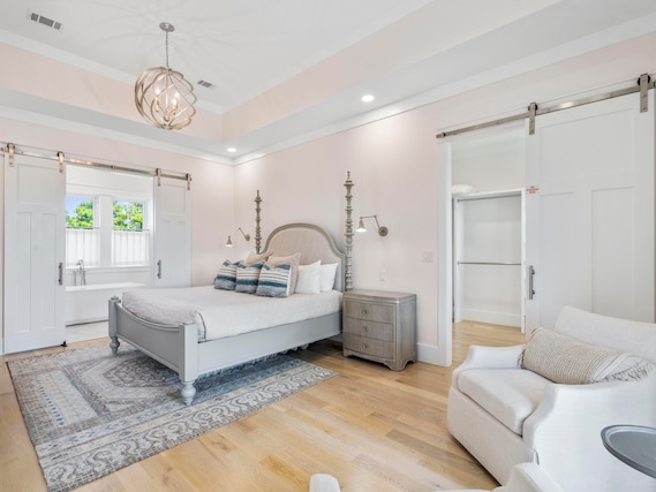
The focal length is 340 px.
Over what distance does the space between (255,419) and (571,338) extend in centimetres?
214

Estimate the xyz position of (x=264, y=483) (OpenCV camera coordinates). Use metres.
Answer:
(-0.33, 1.24, 1.79)

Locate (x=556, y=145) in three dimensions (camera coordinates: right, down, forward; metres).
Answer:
(1.86, -0.82, 2.90)

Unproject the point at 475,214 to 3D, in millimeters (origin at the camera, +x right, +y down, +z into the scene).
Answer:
(2373, -504, 5692)

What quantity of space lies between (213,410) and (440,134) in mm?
3237

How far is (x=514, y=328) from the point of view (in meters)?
5.15

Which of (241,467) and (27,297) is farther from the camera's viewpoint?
(27,297)

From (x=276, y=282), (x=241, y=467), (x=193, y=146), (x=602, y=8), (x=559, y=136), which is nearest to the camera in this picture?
(x=241, y=467)

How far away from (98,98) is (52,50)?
22.7 inches

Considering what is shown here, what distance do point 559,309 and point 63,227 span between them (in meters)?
5.38

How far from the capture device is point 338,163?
443 cm

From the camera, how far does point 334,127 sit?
4.43 metres

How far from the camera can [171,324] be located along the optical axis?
9.47ft

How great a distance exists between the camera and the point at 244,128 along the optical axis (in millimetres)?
4770

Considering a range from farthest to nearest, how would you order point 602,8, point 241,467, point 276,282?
point 276,282
point 602,8
point 241,467

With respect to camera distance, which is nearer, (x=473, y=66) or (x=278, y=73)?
(x=473, y=66)

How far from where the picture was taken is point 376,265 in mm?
4075

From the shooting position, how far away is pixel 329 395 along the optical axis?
284 cm

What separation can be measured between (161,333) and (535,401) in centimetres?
272

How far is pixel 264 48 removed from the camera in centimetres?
362

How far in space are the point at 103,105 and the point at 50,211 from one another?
4.75 feet

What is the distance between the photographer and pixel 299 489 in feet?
5.73

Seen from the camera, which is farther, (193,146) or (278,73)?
(193,146)
